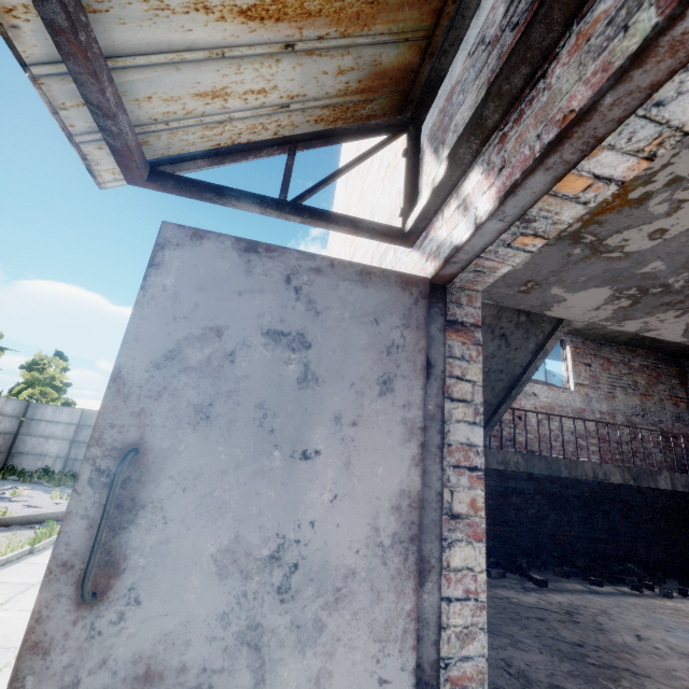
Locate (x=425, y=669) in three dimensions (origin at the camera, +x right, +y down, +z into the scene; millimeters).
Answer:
(278, 1109, 1177)

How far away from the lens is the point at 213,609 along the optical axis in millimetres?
1069

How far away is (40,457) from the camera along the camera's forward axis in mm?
19328

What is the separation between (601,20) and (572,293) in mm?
3229

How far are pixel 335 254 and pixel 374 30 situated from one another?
4.71 m

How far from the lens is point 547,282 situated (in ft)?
11.2

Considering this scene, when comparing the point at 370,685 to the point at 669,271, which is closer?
the point at 370,685

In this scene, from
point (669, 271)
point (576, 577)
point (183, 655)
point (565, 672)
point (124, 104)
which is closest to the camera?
point (183, 655)

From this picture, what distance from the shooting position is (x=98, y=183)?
1.71 m

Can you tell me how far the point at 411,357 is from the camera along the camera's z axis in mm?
1461

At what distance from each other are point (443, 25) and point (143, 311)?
6.49 feet

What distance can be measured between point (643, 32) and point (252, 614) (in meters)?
1.78

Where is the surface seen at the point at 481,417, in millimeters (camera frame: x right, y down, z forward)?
(608, 322, 1526)

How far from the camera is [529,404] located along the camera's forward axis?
8.24 metres

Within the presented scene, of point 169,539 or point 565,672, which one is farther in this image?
point 565,672

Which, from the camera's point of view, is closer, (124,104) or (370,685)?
(370,685)

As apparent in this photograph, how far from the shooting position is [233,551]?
112 cm

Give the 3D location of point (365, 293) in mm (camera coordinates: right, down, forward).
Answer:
(92, -223, 1505)

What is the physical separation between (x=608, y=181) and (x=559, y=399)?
886cm

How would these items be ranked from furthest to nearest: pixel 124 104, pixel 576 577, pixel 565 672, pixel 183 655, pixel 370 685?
1. pixel 576 577
2. pixel 565 672
3. pixel 124 104
4. pixel 370 685
5. pixel 183 655

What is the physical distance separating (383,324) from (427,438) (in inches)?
20.0

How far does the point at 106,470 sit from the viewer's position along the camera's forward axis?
3.66 ft

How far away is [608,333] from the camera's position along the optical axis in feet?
28.7
